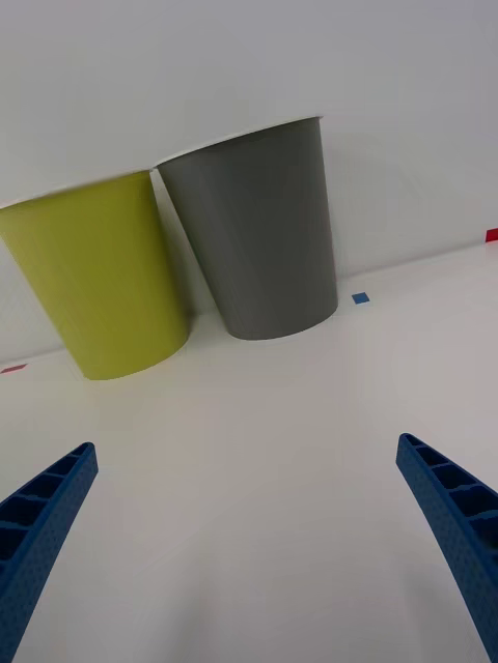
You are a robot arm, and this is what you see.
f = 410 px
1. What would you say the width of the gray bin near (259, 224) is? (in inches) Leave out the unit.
6.5
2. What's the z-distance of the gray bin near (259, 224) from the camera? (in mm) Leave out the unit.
442
